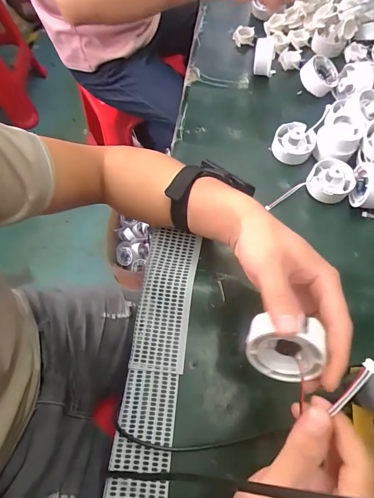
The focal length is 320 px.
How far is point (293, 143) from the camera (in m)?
0.424
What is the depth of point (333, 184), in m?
0.397
